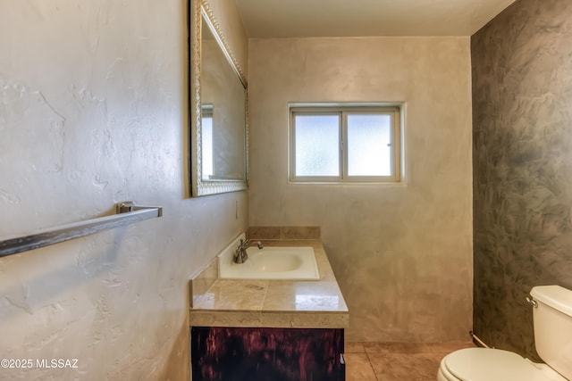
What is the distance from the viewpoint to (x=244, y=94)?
6.79ft

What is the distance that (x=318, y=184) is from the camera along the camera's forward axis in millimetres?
2232

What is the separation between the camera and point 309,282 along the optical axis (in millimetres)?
1330

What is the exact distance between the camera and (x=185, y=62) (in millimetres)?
1007

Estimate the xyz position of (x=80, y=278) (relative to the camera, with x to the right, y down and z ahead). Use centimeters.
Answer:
(-38, 17, 53)

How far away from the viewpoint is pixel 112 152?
609 mm

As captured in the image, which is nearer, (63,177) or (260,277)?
(63,177)

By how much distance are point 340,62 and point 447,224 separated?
152 centimetres

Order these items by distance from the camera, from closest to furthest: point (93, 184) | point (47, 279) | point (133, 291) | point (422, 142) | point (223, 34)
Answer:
point (47, 279) < point (93, 184) < point (133, 291) < point (223, 34) < point (422, 142)

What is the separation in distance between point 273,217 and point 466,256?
1546mm

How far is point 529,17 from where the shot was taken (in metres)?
1.68

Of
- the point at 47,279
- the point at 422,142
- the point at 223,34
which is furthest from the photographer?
the point at 422,142

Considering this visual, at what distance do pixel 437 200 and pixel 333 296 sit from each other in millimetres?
1483

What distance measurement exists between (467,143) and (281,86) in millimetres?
1523

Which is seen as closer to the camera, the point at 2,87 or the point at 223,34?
the point at 2,87

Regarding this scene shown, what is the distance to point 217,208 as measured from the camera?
1.42 meters

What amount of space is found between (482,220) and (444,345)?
1003 mm

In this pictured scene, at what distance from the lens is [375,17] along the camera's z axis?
6.41 feet

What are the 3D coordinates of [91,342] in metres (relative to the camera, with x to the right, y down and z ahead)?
(-0.39, 0.30, 0.56)

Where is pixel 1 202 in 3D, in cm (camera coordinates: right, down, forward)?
(-39, 2, 39)

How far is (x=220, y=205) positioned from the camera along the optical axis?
146 cm

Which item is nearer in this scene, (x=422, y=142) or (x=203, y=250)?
(x=203, y=250)

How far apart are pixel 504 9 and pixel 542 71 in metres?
0.59
